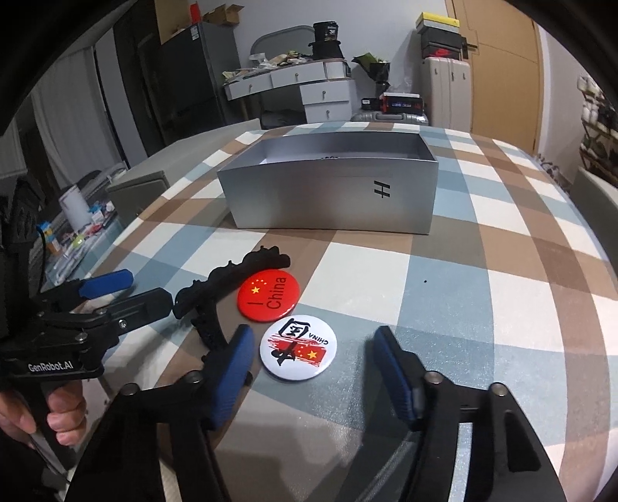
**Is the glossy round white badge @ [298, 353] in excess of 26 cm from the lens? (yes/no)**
No

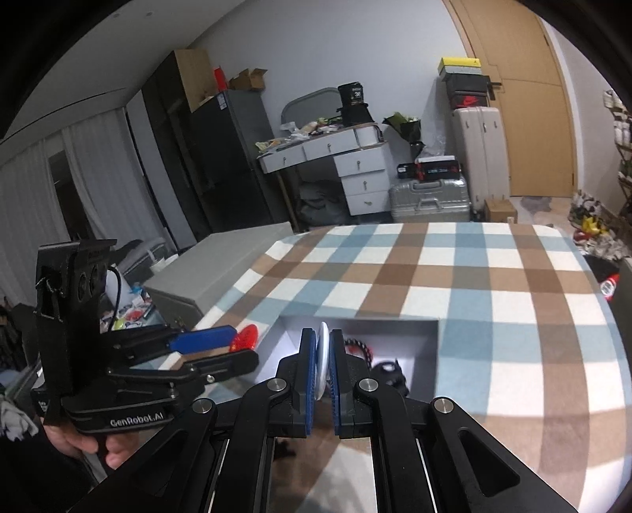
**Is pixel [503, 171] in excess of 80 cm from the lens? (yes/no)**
Yes

